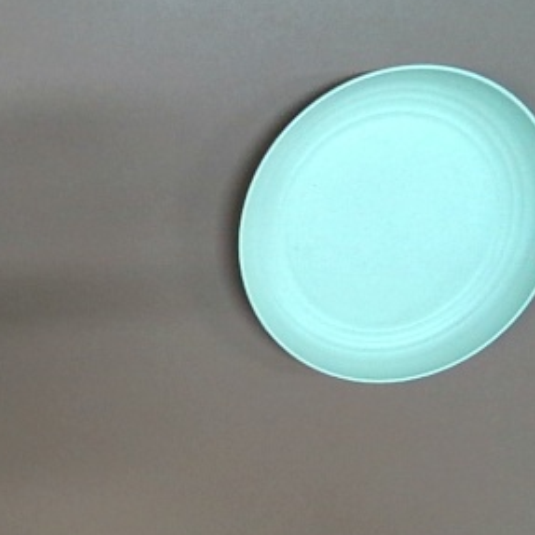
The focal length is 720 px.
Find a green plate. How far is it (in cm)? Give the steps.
Position in the image: (401, 224)
Opposite edges: (280, 345), (522, 102)
Size in pixels = √((522 − 280)² + (345 − 102)²) = 343 px
True size ≈ 22.8 cm
Distance from the camera = focal length × true size / size in pixels = 720 × 22.8 / 343 = 47.9 cm
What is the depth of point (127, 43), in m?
0.47
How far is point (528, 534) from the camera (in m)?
0.63
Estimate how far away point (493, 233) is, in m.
0.51
